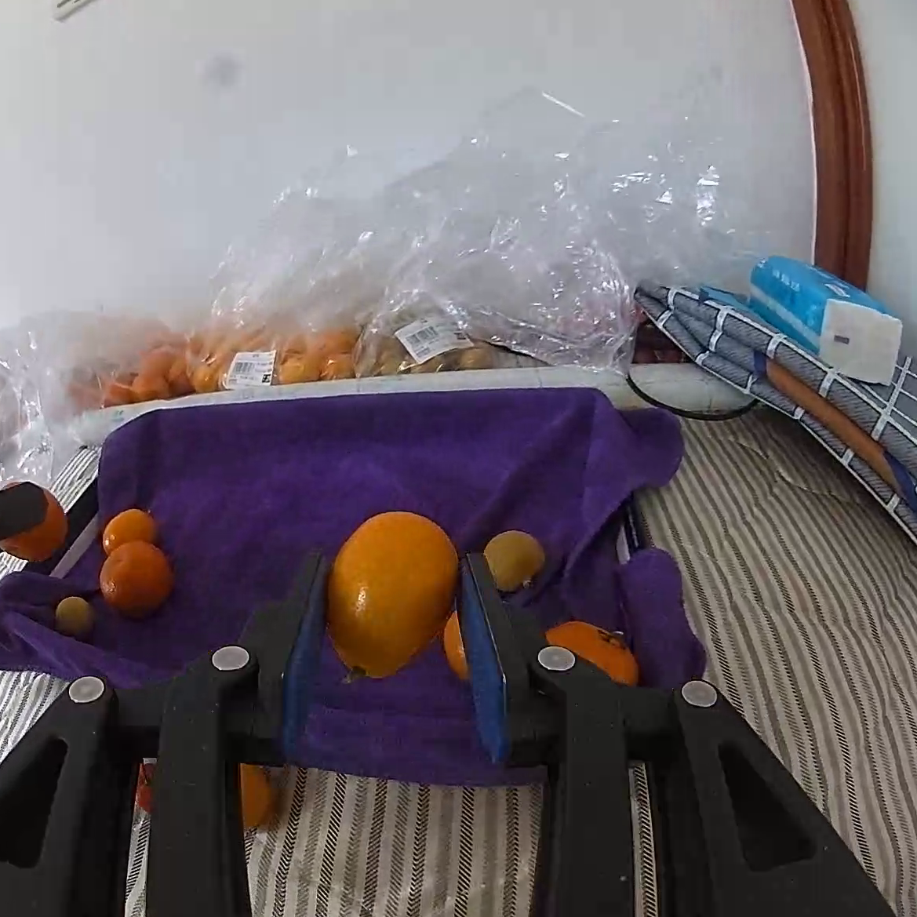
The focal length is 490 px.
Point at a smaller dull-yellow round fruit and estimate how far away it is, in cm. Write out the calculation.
Position in the image: (516, 555)
Endpoints: (502, 532), (528, 583)
Size in pixels = sqrt((528 - 502)**2 + (583 - 532)**2) = 57 px
Physical size ~ 2.5 cm
Distance = focal length * physical size / size in pixels = 490 * 2.5 / 57 = 21.5 cm
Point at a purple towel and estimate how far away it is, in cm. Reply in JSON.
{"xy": [246, 489], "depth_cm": 30.0}
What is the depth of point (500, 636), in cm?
8.4
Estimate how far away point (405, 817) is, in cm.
13.5
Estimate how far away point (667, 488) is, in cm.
24.4
